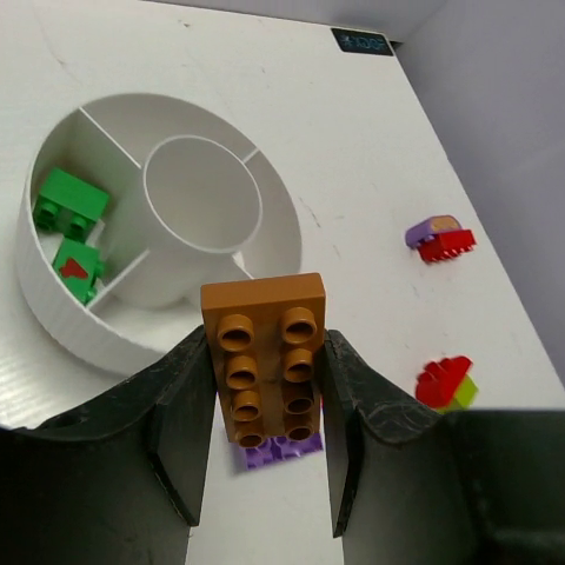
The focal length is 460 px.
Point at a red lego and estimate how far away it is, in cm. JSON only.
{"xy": [445, 246], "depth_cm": 48.0}
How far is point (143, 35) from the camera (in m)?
0.384
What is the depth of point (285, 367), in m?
0.125
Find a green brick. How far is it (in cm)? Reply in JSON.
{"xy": [72, 205], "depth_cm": 24.4}
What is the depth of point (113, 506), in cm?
6.2
